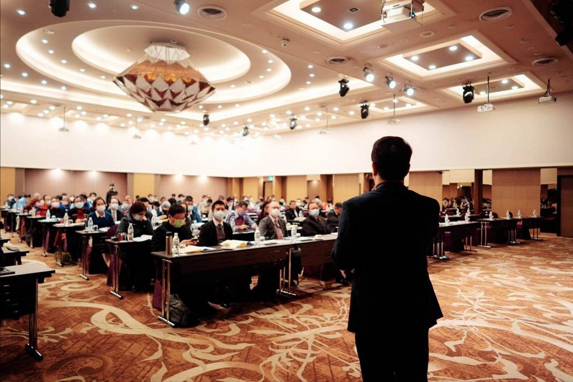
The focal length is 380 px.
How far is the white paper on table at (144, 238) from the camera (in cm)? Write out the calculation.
Endpoints: (133, 239), (152, 236)
Physical span ≈ 32.2 cm
Apparent span = √((152 - 133)² + (239 - 236)²) = 19 px
Distance from the camera = focal length × physical span / apparent span = 380 × 32.2 / 19 = 644.0 cm
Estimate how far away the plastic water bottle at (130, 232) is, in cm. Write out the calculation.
Endpoints: (130, 222), (130, 241)
Physical span ≈ 30.2 cm
Apparent span = 241 - 222 = 19 px
Distance from the camera = focal length × physical span / apparent span = 380 × 30.2 / 19 = 604.0 cm
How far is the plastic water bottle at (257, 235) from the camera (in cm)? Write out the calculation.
Endpoints: (257, 227), (257, 245)
Physical span ≈ 27.3 cm
Apparent span = 245 - 227 = 18 px
Distance from the camera = focal length × physical span / apparent span = 380 × 27.3 / 18 = 576.3 cm
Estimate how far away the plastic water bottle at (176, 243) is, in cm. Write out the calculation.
Endpoints: (176, 232), (175, 255)
Physical span ≈ 27.9 cm
Apparent span = √((176 - 175)² + (255 - 232)²) = 23 px
Distance from the camera = focal length × physical span / apparent span = 380 × 27.9 / 23 = 461.0 cm
